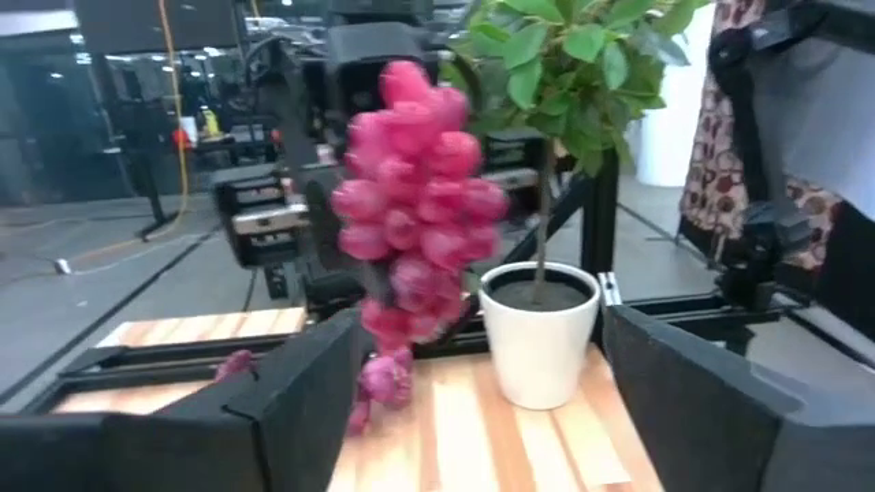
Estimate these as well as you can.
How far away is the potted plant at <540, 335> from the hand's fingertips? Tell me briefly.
About 36.5 centimetres from the potted plant at <540, 335>.
